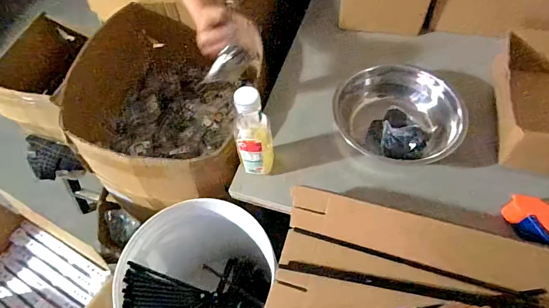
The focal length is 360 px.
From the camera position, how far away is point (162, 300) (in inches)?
28.44

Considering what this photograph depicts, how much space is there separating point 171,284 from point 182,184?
0.214 m

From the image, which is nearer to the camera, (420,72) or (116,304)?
(116,304)

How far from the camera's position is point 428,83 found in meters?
0.740

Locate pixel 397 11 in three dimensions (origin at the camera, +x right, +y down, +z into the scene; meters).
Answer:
(0.301, -0.349, 0.878)

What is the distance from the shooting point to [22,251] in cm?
88.3

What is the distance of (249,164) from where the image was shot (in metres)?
0.692

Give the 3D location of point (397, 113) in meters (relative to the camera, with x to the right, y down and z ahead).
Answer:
(0.260, -0.085, 0.759)

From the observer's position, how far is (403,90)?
0.758 metres

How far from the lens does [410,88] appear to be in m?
0.754

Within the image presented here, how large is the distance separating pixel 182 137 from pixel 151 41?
288 millimetres

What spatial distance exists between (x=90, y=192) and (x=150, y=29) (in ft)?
2.440

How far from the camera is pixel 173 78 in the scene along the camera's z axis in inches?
42.13

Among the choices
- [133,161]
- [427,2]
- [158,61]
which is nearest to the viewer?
[133,161]

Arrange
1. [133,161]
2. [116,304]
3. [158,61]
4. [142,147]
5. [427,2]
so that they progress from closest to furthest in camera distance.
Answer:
[116,304] → [133,161] → [427,2] → [142,147] → [158,61]

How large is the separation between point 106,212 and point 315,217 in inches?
30.37

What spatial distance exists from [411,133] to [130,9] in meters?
0.780

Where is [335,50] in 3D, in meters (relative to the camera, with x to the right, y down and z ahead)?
(0.156, -0.263, 0.916)

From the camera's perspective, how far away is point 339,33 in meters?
0.924

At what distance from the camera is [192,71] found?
1.083 m

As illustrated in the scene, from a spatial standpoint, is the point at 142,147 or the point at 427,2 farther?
the point at 142,147

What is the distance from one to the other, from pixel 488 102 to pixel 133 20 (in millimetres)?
910

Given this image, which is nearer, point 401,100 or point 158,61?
point 401,100
